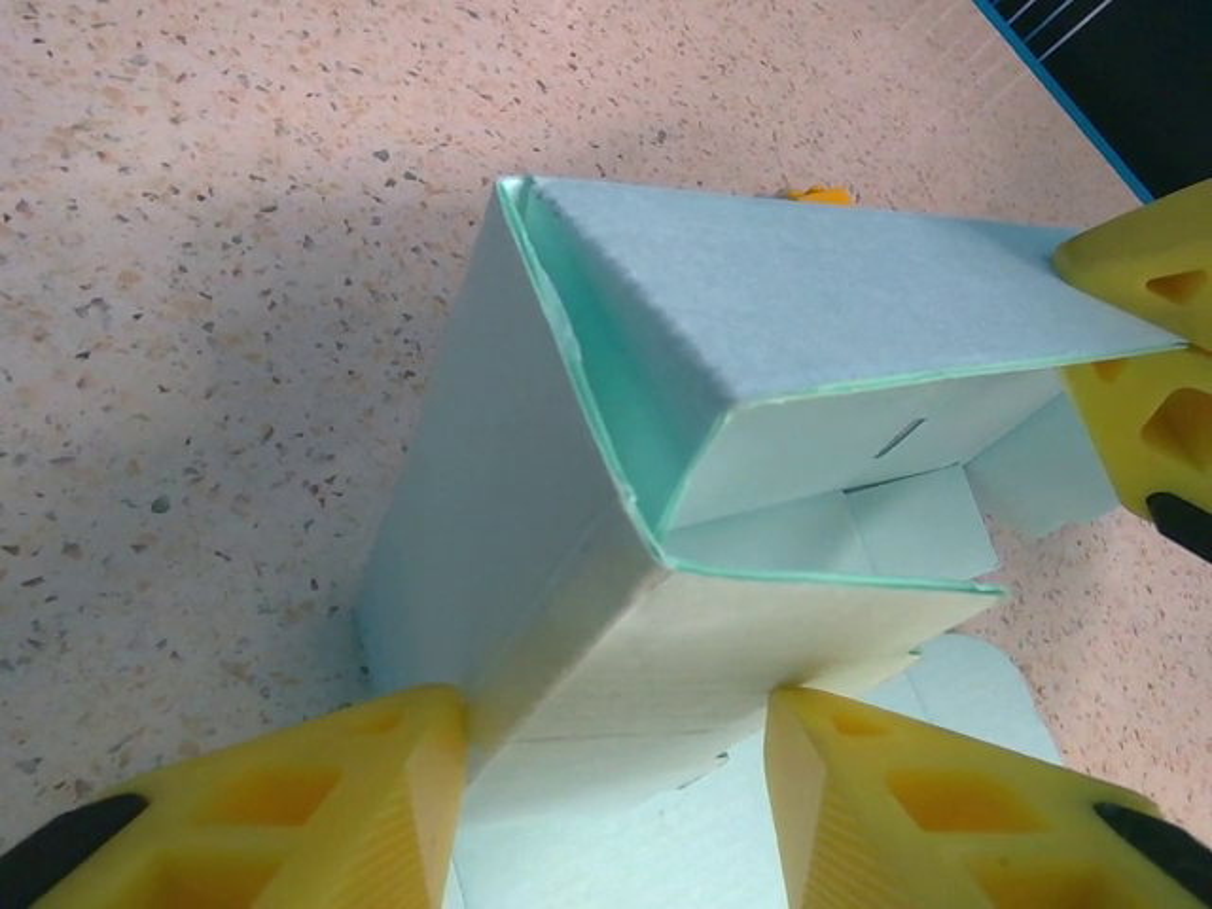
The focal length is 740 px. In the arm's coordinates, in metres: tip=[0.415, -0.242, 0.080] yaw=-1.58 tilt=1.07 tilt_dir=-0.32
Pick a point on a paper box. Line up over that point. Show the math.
Paper box: pixel (678, 421)
Going straight down, the gripper lands at: (615, 724)
Gap right in the image ≈ -0.018 m (measured in the arm's xy plane; from this camera angle, the point appears right of the landing spot)
Gap up in the image ≈ 0.016 m
Image right, in the arm's axes = (cos(yaw), sin(yaw)) = (cos(-1.58), sin(-1.58)) = (-0.009, -1.000)
Image up, in the arm's axes = (-sin(yaw), cos(yaw)) = (1.000, -0.009)
Move = gap right × image right + gap up × image up = -0.018 × (-0.009, -1.000) + 0.016 × (1.000, -0.009) = (0.016, 0.018) m
Target = tip + move = (0.415, -0.242) + (0.016, 0.018) = (0.431, -0.224) m
Length of the move = √(0.016² + 0.018²) = 0.024 m
Already lined up (within 0.02 m)? 0.024 ≥ 0.02, so no
